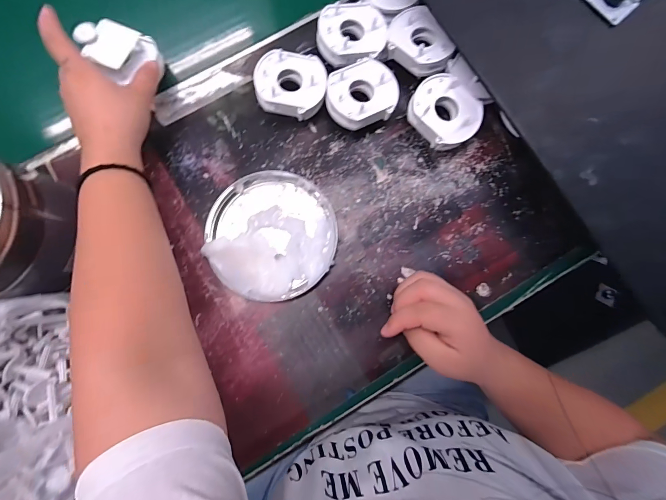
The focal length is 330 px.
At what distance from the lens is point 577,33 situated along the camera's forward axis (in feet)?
1.090

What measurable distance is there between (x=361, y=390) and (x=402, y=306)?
10.7 centimetres

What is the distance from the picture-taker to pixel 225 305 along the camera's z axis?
13.06 inches

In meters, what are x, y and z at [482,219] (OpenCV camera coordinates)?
(0.158, -0.032, 0.349)

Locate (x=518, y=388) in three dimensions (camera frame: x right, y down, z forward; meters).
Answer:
(0.171, 0.128, 0.306)

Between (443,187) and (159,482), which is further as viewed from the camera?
(443,187)

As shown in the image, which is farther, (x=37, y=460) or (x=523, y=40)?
(x=523, y=40)

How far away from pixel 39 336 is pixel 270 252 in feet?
0.724

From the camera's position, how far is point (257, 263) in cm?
31.6

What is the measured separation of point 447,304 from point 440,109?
0.701ft

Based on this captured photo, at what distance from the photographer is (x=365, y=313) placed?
333 mm

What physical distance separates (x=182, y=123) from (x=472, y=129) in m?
0.306

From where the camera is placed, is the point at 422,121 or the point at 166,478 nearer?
the point at 166,478

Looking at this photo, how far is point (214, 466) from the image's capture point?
0.675 ft

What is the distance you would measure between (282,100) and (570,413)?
405mm

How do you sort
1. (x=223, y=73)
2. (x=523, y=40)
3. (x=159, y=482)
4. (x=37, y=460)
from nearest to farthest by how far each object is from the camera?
(x=159, y=482), (x=37, y=460), (x=523, y=40), (x=223, y=73)

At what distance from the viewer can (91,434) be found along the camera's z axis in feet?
0.652

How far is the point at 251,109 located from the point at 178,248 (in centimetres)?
16.8

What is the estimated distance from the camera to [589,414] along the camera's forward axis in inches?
12.24

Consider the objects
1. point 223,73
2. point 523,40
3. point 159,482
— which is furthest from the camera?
point 223,73

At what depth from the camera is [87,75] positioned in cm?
29.1

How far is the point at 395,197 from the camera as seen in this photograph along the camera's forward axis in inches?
13.73

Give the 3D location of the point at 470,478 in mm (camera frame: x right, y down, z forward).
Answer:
(103, 172, 249)
